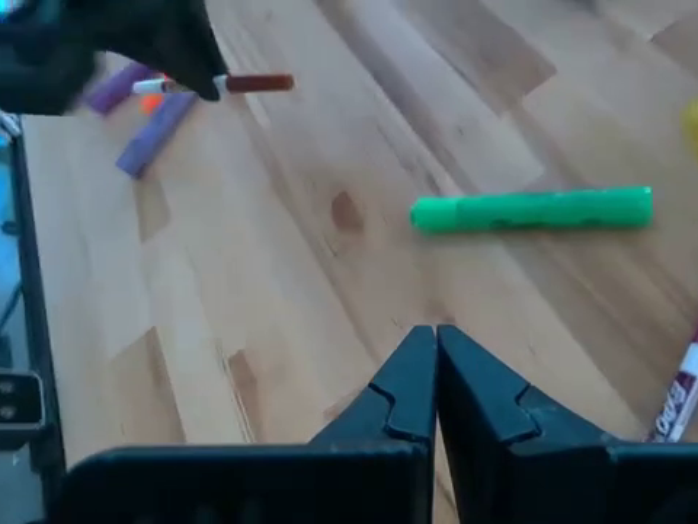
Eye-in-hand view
Q: Say the depth of the fat green marker @ x=531, y=211. Give it in inches. A rough figure will do. Don't use digits.
A: nine inches
Q: Please give distance of the fat green marker @ x=531, y=211 from point x=386, y=421. Give it in inches. A rough figure will do. Don't use digits.
A: eight inches
Q: Tell me the distance from the viewpoint to point x=591, y=435. Give it in inches. A rough figure will do. Don't use digits.
A: two inches
Q: Estimate the camera's range to point x=480, y=334. Give it in inches. A rough figure will do. Don't use digits.
A: nine inches
